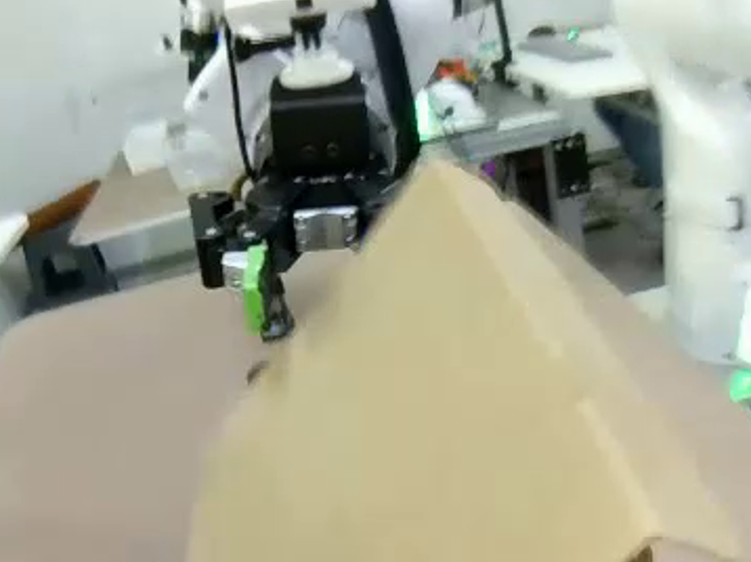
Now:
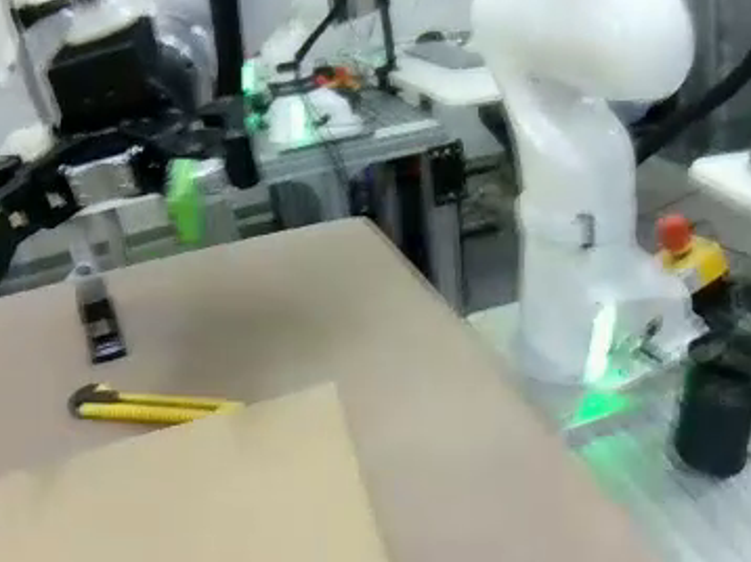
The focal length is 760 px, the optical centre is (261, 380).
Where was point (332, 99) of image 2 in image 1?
[454, 92]
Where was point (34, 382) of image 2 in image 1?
[207, 361]
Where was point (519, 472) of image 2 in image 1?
[703, 438]
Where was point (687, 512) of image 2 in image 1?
out of view
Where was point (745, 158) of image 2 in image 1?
out of view
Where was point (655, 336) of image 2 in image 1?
out of view
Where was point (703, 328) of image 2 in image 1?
out of view
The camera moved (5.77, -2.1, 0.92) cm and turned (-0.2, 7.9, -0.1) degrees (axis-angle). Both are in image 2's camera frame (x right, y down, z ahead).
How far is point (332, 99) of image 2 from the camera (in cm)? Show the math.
Match in image 1: (454, 92)
Lens distortion: too large to triangulate
Depth by eye ≈ 165.2 cm
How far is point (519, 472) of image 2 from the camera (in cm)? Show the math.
Match in image 1: (703, 438)
Lens distortion: too large to triangulate
Depth by eye ≈ 43.7 cm
